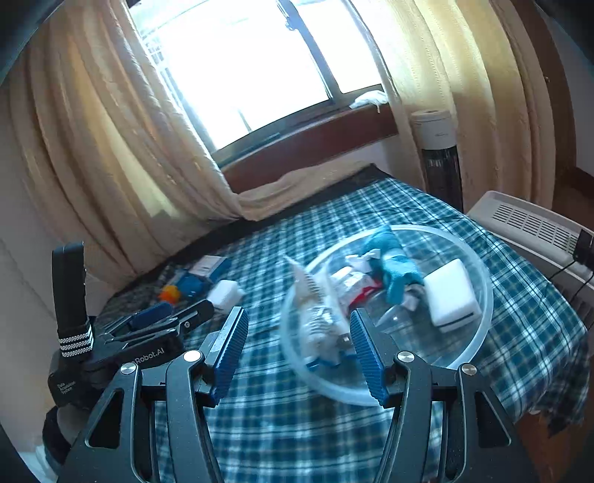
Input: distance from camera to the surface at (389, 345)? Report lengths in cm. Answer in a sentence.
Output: The surface at (389, 345) appears at a camera distance of 8.3 cm.
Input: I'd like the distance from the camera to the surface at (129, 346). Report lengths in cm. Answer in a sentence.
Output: Relative to the camera, the surface at (129, 346) sits at a depth of 11.9 cm.
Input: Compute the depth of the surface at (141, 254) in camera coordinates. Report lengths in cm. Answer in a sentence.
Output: The surface at (141, 254) sits 70.3 cm from the camera.
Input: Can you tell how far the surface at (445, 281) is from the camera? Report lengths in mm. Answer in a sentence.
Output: Along the camera's viewing axis, the surface at (445, 281) is 183 mm out.
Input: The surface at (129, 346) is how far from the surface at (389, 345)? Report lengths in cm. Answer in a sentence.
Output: Measured in 3D, the distance from the surface at (389, 345) to the surface at (129, 346) is 16.3 cm.
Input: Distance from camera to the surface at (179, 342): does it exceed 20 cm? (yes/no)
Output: No.
